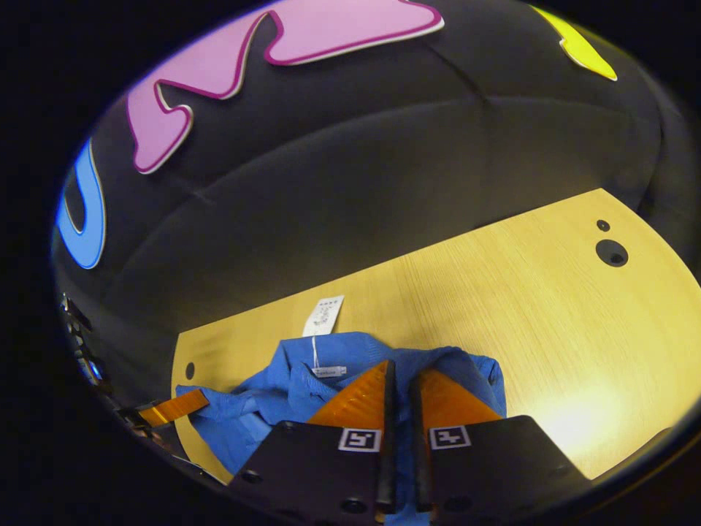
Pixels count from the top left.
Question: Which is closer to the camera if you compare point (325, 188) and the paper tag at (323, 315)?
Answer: point (325, 188)

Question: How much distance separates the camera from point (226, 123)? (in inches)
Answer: 7

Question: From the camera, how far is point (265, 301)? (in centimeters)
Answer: 45

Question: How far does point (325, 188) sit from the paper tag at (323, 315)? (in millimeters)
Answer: 205

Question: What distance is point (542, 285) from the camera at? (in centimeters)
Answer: 22

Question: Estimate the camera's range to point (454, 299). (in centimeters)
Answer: 27

